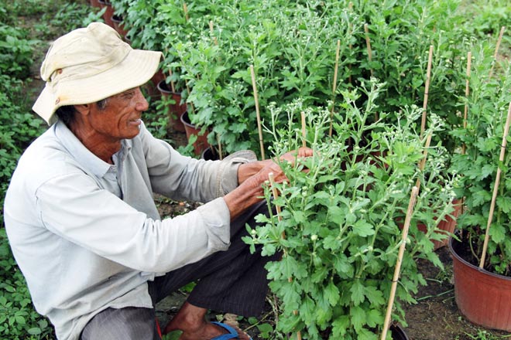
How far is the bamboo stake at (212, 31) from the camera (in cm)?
366.6
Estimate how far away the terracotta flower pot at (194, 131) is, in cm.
496.1
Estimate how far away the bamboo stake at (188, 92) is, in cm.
469.5
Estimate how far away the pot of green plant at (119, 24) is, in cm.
793.8
